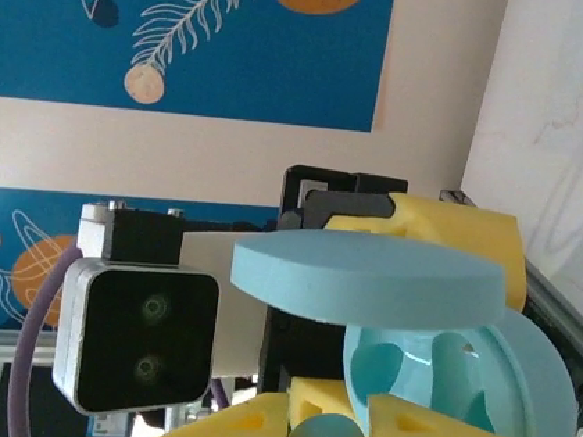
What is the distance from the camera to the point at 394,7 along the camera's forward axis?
2.272 feet

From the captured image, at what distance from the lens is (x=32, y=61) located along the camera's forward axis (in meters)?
0.688

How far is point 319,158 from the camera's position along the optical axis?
769mm

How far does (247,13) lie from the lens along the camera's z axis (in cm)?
68.3

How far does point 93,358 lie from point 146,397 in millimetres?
21

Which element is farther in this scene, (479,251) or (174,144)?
(174,144)

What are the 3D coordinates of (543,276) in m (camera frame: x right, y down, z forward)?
(0.257, 0.060, 0.539)

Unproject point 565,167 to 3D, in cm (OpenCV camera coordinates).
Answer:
(26.7, -5.0, 51.4)

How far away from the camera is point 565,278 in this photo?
50.2 cm

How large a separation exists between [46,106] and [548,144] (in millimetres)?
604

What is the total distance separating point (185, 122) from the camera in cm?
73.4

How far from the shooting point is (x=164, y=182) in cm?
76.5

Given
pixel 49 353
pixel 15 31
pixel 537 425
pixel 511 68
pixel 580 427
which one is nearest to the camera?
pixel 537 425

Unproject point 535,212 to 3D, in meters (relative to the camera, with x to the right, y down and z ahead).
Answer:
(0.258, -0.006, 0.560)

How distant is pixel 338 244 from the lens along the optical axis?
101mm

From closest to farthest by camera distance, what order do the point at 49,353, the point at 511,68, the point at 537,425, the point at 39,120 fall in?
the point at 537,425 → the point at 511,68 → the point at 39,120 → the point at 49,353

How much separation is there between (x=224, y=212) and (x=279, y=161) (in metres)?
0.111

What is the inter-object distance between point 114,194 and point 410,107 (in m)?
0.427

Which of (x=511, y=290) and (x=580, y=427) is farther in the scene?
(x=580, y=427)

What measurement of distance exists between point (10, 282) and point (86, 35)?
1.231 ft

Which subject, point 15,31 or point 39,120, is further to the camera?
point 39,120

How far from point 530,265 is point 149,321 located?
50.0 centimetres

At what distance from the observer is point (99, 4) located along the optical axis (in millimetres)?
668
